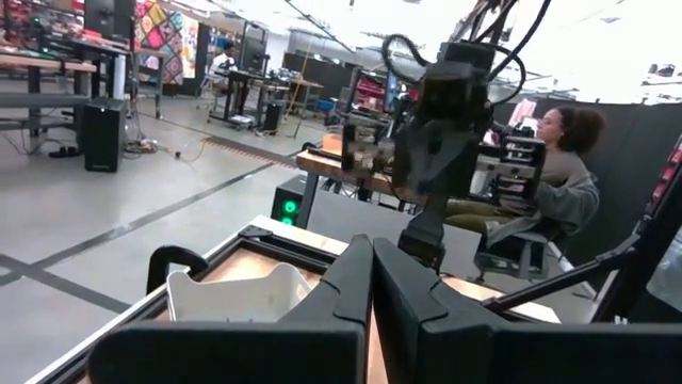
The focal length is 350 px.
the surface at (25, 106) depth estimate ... 2.87 m
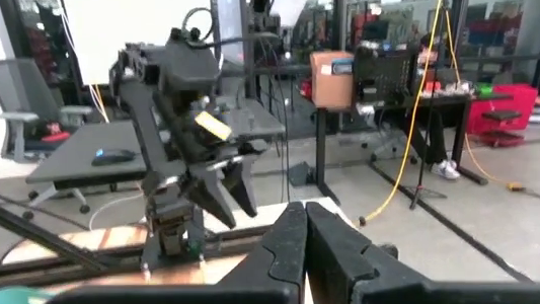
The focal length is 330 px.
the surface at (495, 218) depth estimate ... 2.31 m
